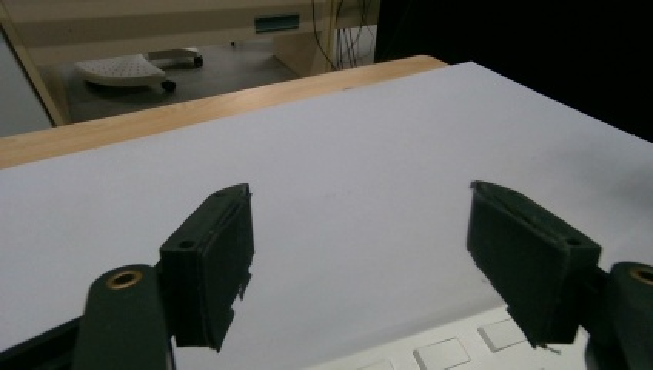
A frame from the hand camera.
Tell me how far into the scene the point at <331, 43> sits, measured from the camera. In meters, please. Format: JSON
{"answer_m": 1.56}

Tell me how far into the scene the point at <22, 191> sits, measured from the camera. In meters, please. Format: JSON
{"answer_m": 0.29}

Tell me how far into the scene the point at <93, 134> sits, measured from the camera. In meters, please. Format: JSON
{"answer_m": 0.38}

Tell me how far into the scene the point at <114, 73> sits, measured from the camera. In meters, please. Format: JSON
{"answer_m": 1.51}

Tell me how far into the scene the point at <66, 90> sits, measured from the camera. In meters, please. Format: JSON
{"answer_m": 1.54}

